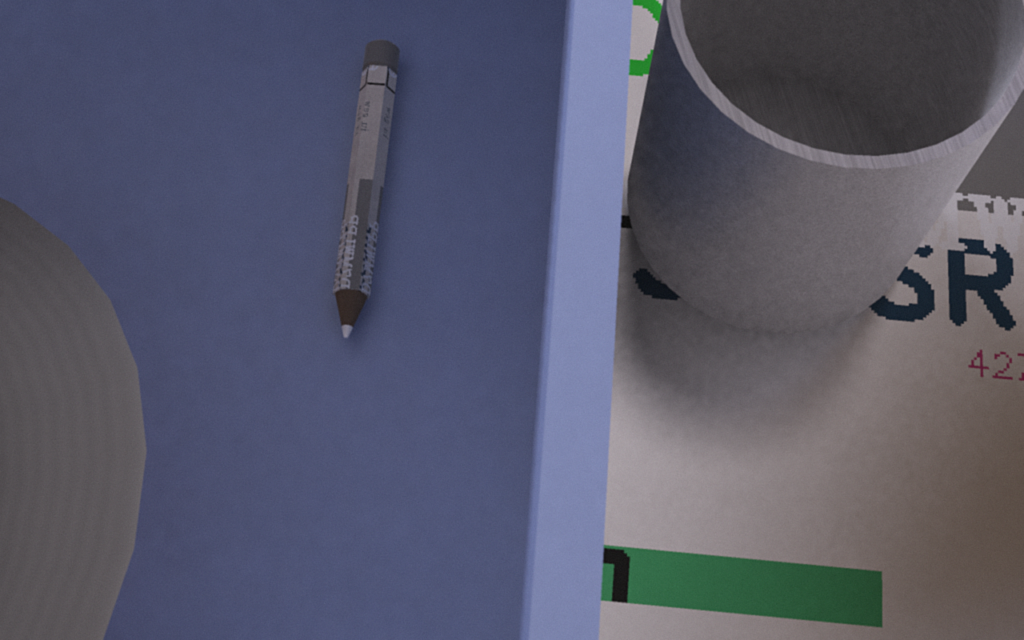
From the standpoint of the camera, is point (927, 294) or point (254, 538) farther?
point (927, 294)

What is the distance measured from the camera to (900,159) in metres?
0.284

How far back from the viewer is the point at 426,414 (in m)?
0.355

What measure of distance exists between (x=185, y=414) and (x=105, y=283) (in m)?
0.044

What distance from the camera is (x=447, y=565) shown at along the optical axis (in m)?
0.340

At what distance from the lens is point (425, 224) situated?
14.77 inches

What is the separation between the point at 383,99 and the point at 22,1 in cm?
11.3

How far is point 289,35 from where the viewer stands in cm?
39.7

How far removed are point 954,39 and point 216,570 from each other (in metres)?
0.221

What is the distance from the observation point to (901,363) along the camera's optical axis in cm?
36.5

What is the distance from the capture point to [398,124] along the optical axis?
1.269 ft

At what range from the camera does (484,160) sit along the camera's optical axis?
1.256ft

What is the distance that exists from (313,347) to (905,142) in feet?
0.556

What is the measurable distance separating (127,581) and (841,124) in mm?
226

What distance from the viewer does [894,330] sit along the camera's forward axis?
369 mm

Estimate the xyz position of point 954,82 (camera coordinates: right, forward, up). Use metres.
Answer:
(0.109, 0.342, 0.059)

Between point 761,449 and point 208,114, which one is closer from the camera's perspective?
point 761,449

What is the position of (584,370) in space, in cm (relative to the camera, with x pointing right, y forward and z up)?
(1.0, 18.2, -0.7)

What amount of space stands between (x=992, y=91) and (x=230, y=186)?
0.197m

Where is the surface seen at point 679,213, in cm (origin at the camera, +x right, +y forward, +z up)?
(4.1, 33.7, 2.6)
